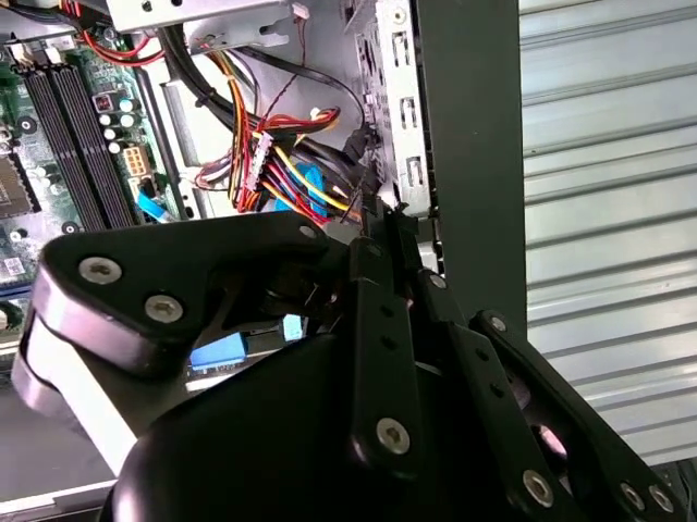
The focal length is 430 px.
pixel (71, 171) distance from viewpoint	0.295 metres.
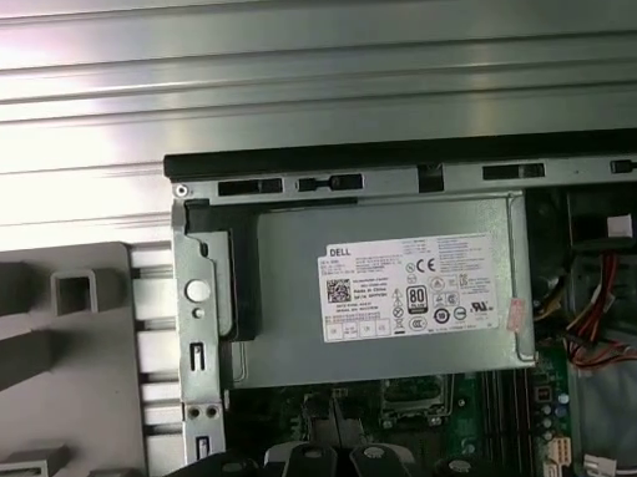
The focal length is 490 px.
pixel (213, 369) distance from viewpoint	0.197 metres.
